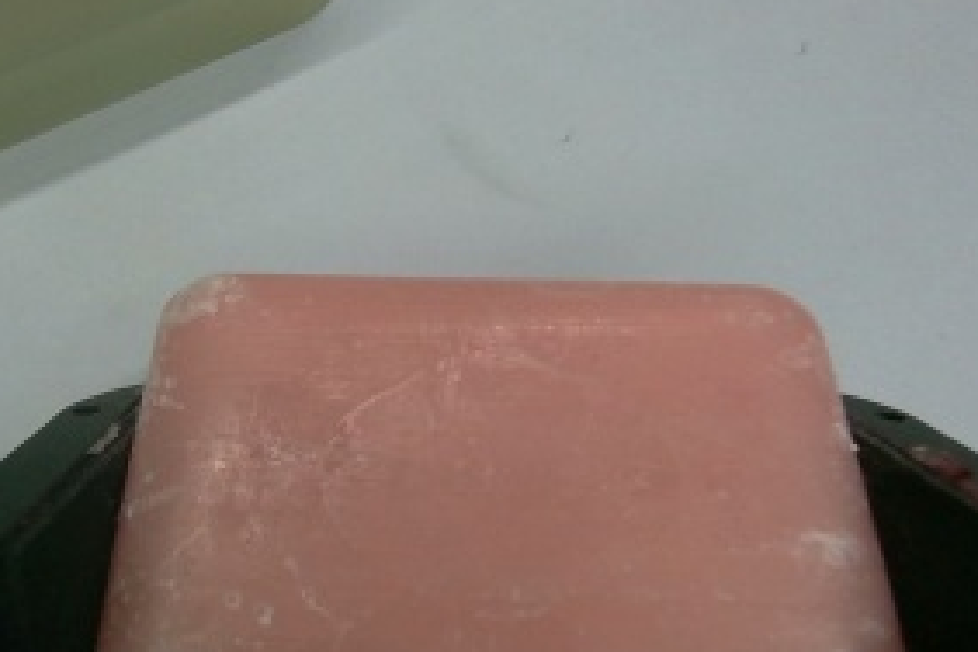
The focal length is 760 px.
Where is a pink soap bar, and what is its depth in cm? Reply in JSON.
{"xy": [497, 549], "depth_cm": 6.9}
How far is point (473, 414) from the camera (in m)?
0.074
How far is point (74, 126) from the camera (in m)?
0.132
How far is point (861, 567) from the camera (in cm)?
6.9
